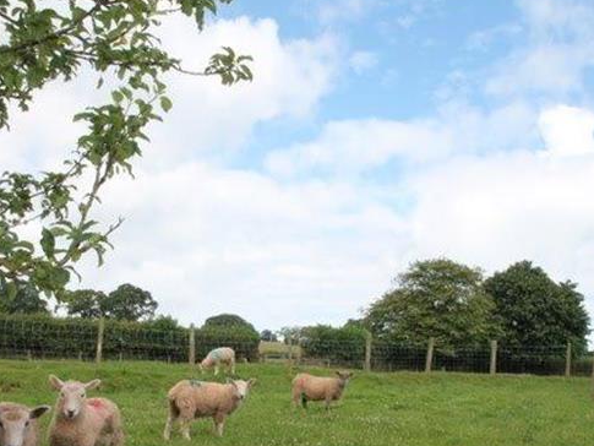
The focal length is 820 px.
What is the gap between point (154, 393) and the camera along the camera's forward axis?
2538 cm

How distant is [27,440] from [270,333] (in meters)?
63.4

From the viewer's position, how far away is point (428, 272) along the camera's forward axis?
7044 centimetres

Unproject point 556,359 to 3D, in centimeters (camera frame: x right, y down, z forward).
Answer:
(1658, 872, 5208)

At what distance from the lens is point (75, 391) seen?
10.4 meters

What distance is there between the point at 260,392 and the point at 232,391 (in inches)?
467

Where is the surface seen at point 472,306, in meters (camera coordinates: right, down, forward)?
(14.24, 6.82, 66.44)

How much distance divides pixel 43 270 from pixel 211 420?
13478mm

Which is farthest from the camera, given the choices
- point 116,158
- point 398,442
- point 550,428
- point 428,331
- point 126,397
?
point 428,331

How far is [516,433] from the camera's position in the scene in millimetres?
16833

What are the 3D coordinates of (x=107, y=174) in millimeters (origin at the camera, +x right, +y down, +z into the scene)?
(-1512, -385, 6570)

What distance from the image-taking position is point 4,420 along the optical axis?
8783 mm

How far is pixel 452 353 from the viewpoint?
168 feet

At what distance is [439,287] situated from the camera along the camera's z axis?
2696 inches

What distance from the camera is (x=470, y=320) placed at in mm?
65378

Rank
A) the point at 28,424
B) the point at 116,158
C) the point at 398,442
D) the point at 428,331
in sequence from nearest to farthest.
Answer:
the point at 116,158, the point at 28,424, the point at 398,442, the point at 428,331

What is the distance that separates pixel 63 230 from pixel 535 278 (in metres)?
69.8

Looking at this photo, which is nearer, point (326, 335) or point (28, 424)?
point (28, 424)

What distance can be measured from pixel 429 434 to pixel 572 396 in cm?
1522

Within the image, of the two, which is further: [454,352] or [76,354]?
[454,352]

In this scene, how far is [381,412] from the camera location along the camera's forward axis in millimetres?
21289

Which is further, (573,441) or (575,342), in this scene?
(575,342)

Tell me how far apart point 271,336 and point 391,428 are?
4856 centimetres
